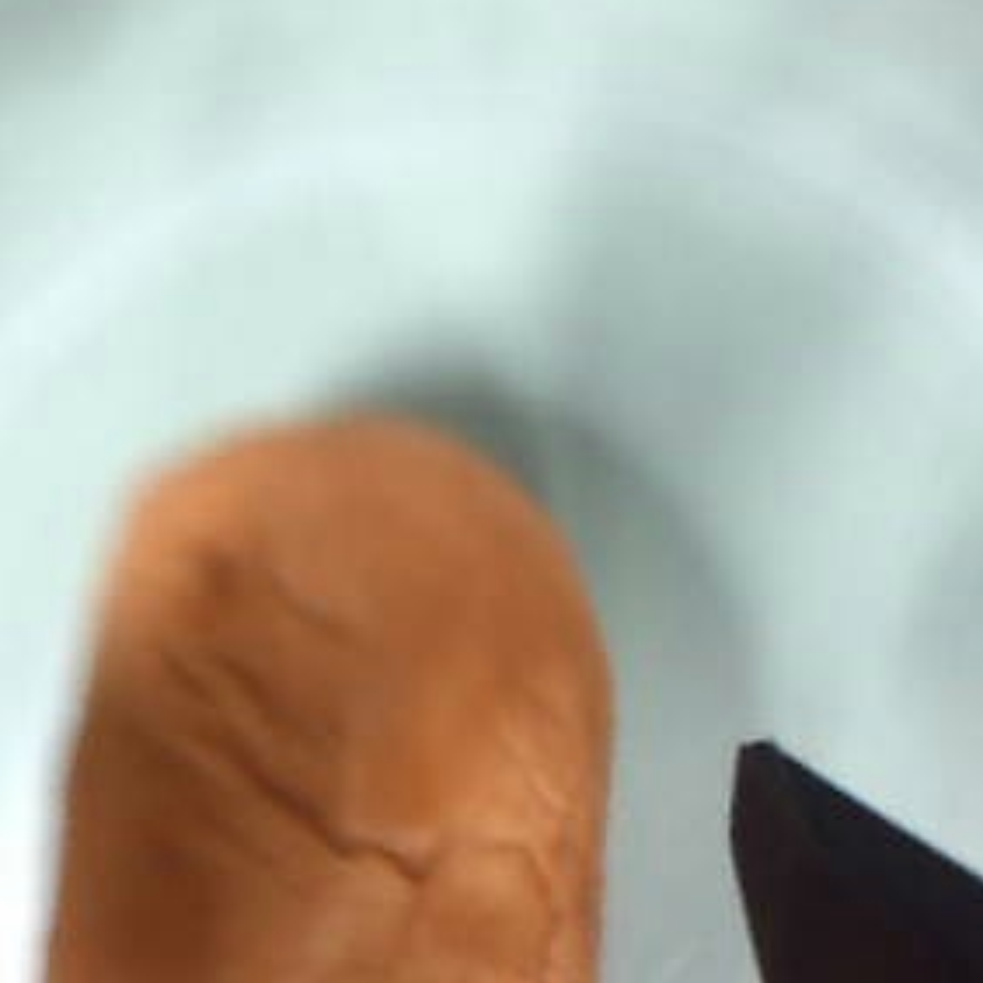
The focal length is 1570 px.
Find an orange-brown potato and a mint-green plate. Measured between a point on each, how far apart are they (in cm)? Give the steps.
Orange-brown potato: pixel (322, 949), depth ≈ 12.1 cm
Mint-green plate: pixel (657, 134), depth ≈ 15.8 cm
Difference across the image ≈ 7.7 cm
Depth difference = 15.8 - 12.1 = 3.7 cm
Total distance = √(difference across the image² + depth difference²) = √(7.7² + 3.7²) = 8.5 cm
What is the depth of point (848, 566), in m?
0.155
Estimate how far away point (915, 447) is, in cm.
15.3
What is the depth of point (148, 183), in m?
0.168
